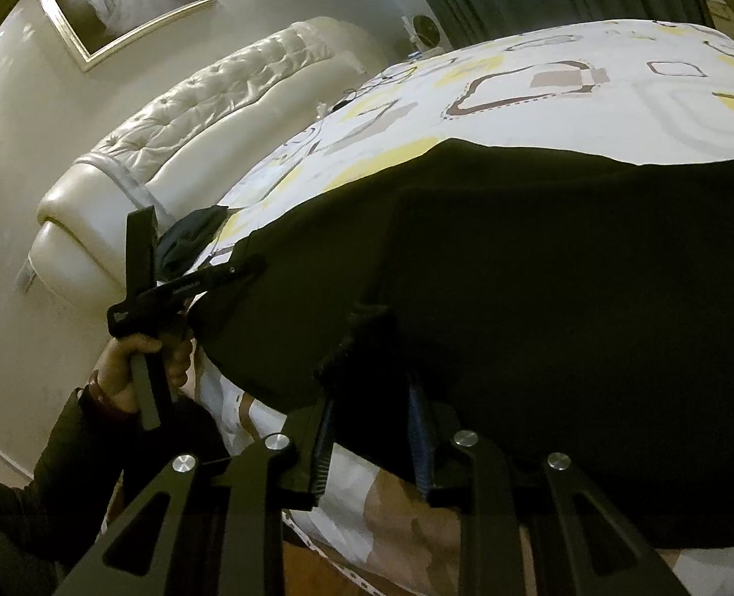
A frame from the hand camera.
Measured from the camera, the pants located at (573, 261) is 12.1 cm away.
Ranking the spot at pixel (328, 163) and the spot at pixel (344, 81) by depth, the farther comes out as the spot at pixel (344, 81).
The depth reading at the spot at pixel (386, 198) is 24.7 cm.
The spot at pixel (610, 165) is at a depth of 14.1 cm.
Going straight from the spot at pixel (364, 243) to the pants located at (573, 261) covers 14.4 cm.
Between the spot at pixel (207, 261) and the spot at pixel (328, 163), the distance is 31.7 cm.
